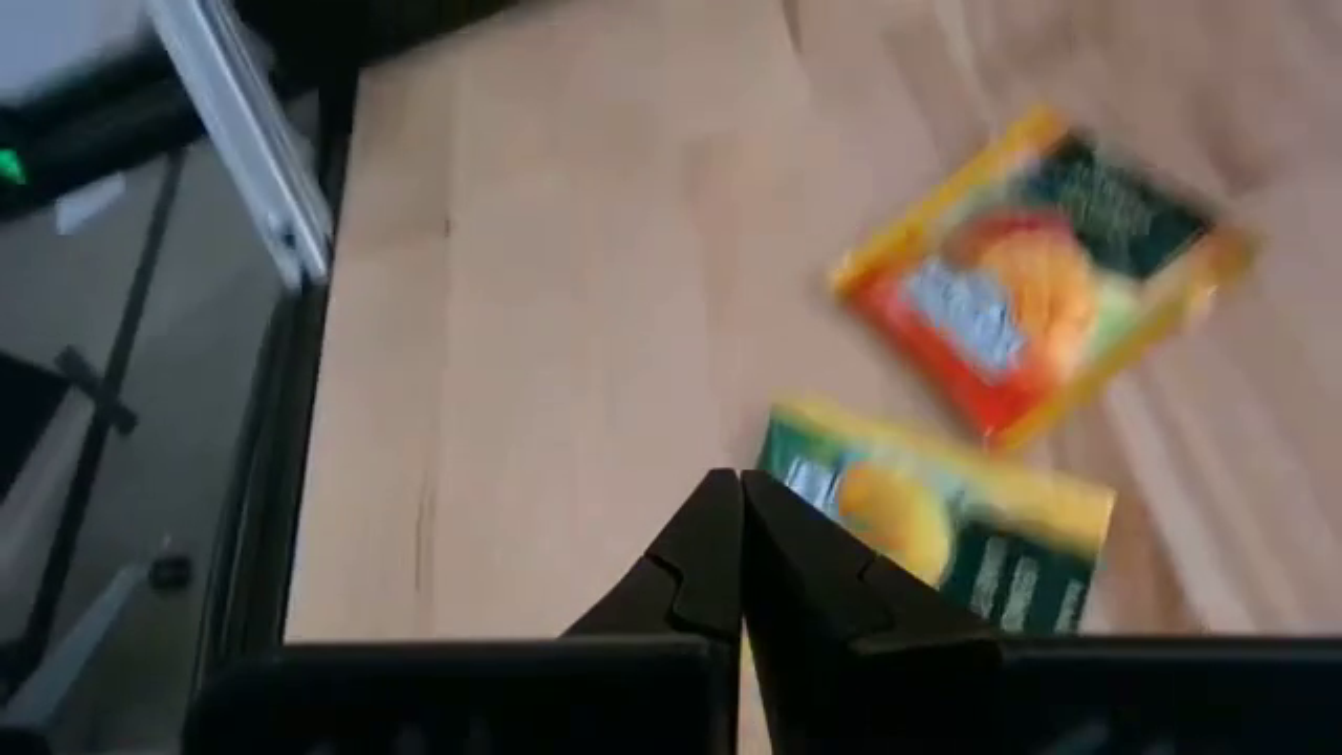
If a scanner read this picture from top to bottom, which of the lemon packet at x=990, y=527 or the mango packet at x=1051, y=263 would get scanned last?
Answer:
The lemon packet.
With columns numbered from the right edge, is the column shift that would bring the mango packet at x=1051, y=263 to the centre positive or negative?
Answer:
Positive.
